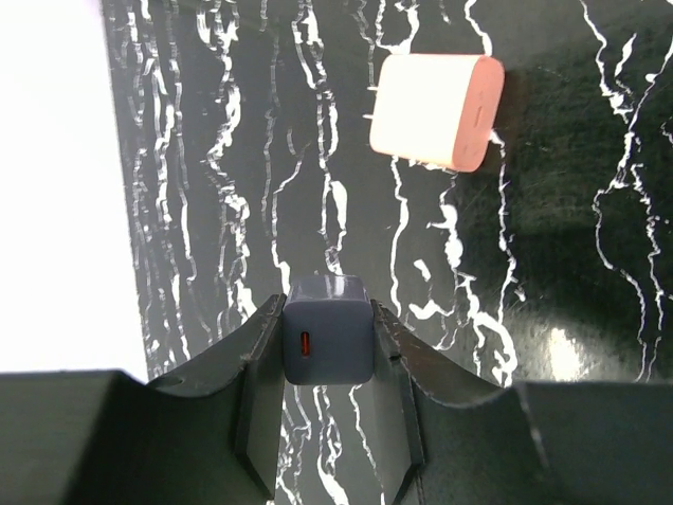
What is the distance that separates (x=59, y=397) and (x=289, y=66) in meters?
0.255

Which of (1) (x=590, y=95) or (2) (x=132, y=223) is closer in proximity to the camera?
(1) (x=590, y=95)

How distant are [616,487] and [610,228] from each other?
14.2cm

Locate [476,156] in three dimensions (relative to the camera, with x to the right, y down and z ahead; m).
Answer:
(0.058, -0.040, 0.169)

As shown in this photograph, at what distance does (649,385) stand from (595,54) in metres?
0.149

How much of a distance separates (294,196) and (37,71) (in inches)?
15.62

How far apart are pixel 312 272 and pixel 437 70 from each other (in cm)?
14.3

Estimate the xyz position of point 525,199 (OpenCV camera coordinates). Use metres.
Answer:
(0.076, -0.021, 0.164)

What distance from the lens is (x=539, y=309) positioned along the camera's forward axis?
16.6 cm

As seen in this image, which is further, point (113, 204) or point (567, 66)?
point (113, 204)

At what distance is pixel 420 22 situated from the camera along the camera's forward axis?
188 mm

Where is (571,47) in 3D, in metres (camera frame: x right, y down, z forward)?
(0.085, -0.074, 0.147)

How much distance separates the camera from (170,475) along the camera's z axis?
0.050 metres

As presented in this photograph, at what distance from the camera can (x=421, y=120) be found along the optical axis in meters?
0.162

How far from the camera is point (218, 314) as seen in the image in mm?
352

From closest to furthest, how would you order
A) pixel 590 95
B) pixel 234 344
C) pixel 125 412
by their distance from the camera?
1. pixel 125 412
2. pixel 234 344
3. pixel 590 95

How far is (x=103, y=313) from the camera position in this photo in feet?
1.649

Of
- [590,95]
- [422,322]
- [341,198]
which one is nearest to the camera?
[590,95]

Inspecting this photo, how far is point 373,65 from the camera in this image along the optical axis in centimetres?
20.9

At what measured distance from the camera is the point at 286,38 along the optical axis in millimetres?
252

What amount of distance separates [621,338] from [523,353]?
37 millimetres

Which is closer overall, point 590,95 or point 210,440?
point 210,440

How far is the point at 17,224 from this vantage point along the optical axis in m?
0.444
